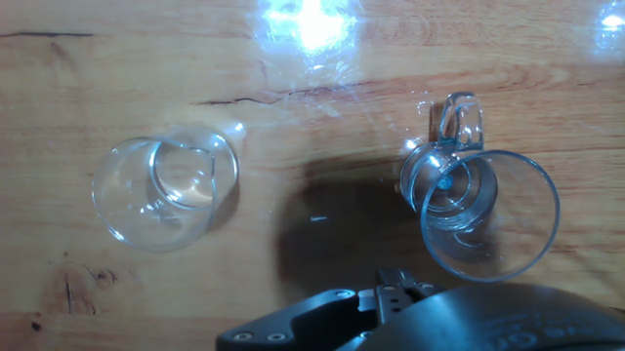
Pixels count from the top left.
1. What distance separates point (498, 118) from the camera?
411 mm
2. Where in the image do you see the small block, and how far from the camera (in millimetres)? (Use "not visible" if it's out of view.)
not visible
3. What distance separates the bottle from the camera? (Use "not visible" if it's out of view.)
not visible
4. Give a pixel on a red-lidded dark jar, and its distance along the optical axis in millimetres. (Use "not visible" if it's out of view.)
not visible
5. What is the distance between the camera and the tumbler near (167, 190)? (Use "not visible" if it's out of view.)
423 mm
